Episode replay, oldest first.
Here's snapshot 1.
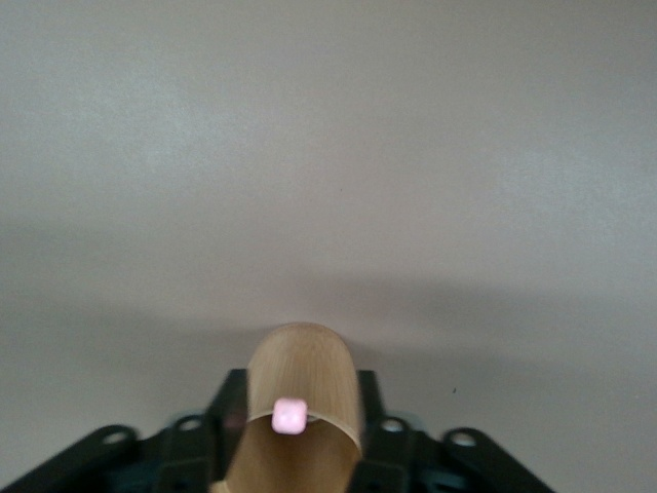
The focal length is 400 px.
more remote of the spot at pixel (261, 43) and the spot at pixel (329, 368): spot at pixel (261, 43)
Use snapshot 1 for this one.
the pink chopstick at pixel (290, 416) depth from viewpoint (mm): 156
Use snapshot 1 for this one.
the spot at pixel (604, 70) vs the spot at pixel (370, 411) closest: spot at pixel (370, 411)
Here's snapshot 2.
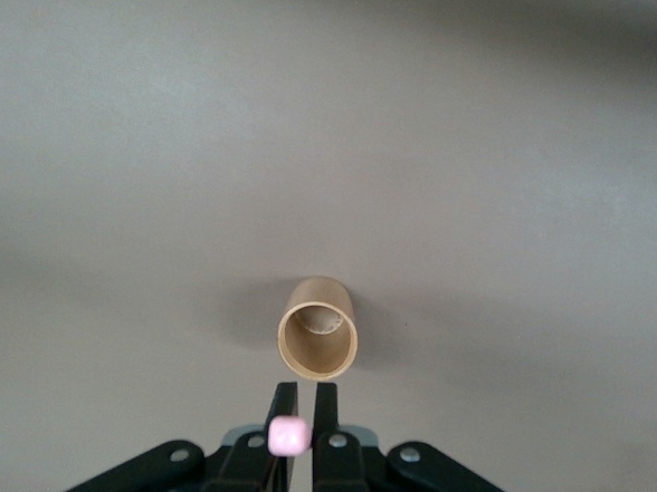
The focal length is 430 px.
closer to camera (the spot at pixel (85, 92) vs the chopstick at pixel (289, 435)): chopstick at pixel (289, 435)
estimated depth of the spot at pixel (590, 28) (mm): 490
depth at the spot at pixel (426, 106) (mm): 505
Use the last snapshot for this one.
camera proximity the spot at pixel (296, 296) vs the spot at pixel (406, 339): spot at pixel (296, 296)
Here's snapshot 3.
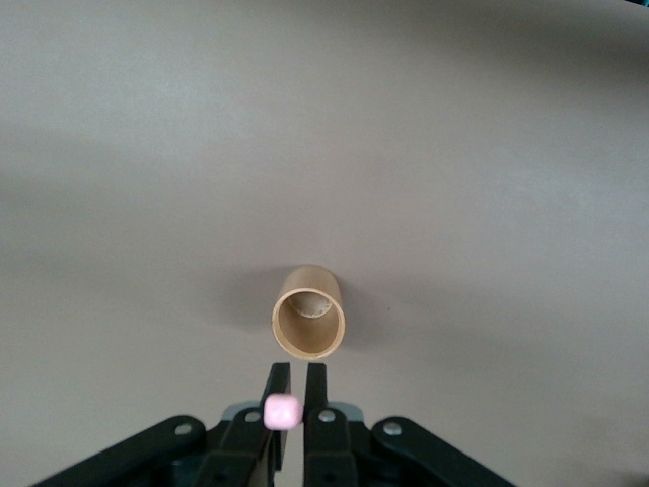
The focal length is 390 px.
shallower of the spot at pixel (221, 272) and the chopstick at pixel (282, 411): chopstick at pixel (282, 411)
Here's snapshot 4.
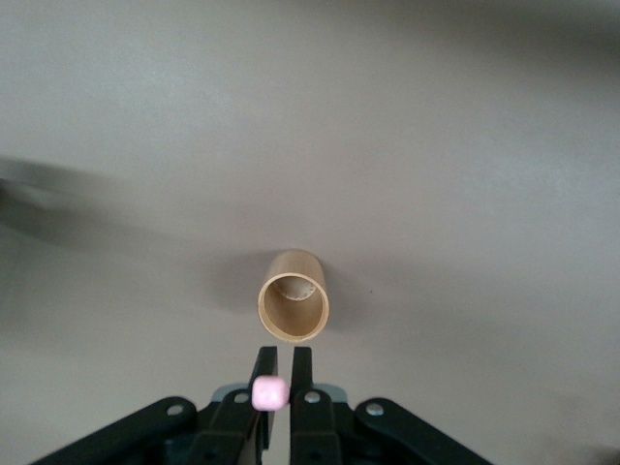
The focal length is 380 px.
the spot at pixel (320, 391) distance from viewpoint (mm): 121
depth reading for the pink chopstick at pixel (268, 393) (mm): 120
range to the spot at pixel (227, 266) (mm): 527
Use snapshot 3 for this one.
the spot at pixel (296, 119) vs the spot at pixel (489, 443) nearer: spot at pixel (296, 119)
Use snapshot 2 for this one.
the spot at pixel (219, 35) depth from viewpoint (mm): 497
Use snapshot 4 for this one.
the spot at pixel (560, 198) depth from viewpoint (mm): 516
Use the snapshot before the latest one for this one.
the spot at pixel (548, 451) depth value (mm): 584
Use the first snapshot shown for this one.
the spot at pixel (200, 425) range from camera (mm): 116
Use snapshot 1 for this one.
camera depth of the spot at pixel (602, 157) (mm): 280
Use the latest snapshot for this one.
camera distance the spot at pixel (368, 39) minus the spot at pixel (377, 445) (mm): 373
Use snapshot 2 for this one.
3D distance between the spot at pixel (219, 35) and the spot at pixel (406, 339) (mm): 427
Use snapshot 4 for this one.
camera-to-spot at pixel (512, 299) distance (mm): 542
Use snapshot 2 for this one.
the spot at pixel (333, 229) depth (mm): 527
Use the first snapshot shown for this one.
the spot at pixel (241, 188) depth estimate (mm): 275
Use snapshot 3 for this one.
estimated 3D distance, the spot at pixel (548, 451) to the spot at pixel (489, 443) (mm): 91
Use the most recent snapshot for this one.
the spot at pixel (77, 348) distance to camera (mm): 546
